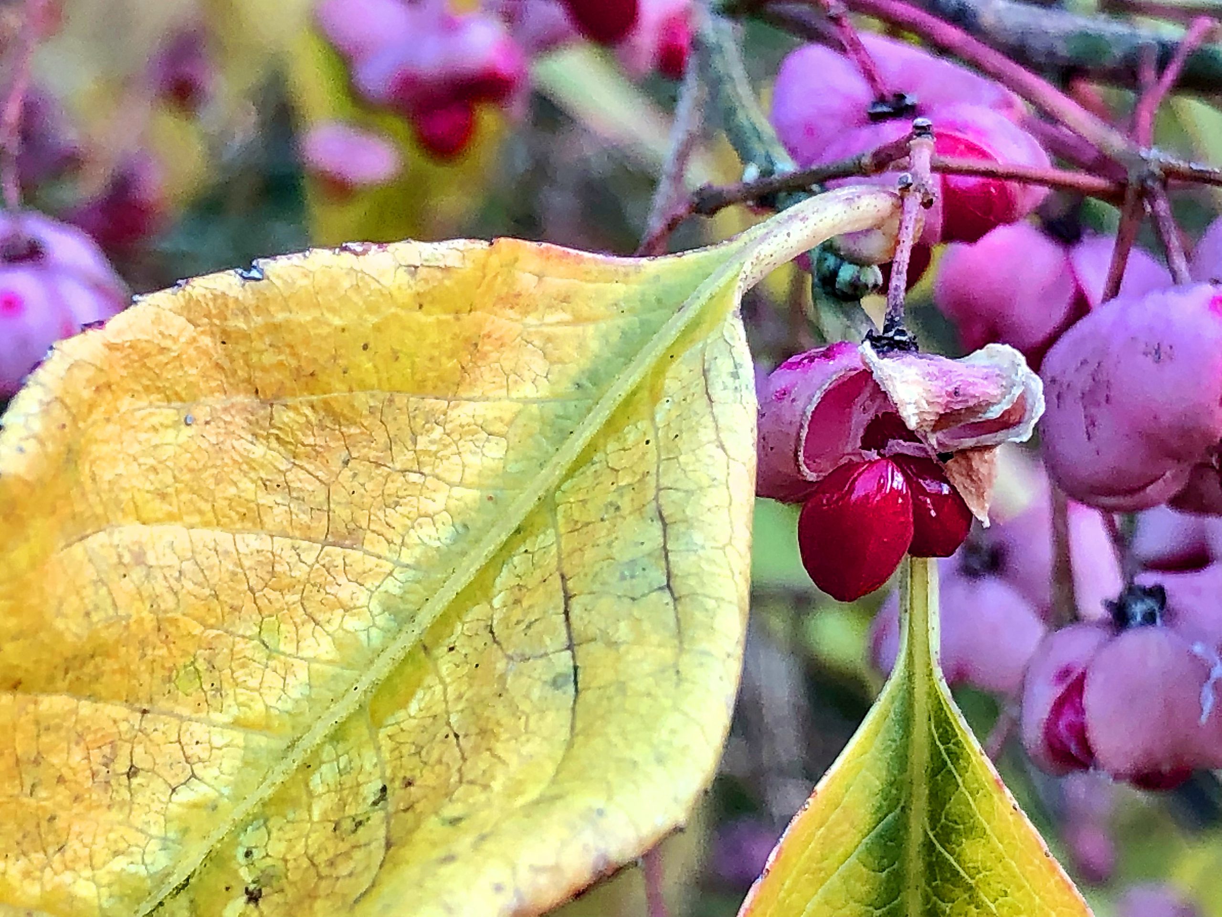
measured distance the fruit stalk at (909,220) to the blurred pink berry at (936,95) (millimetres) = 25
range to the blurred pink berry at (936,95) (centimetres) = 11
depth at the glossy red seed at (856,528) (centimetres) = 8
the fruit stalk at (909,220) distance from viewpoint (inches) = 3
